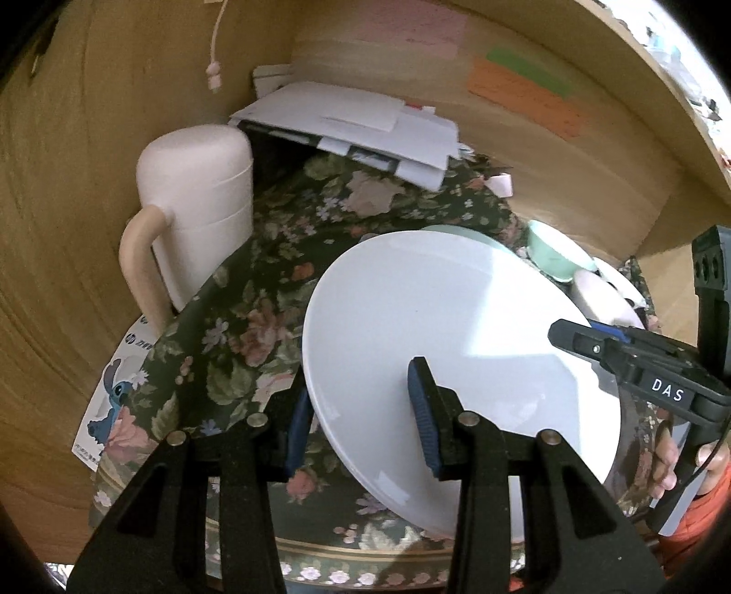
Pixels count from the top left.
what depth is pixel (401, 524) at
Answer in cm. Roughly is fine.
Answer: 14 centimeters
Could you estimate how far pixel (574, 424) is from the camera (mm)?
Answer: 116 millimeters
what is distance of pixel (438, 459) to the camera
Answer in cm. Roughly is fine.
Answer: 7 centimeters
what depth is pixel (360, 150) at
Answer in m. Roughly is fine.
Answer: 0.22 meters
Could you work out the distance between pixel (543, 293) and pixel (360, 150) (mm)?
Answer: 185 millimeters
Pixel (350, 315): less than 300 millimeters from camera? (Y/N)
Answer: Y
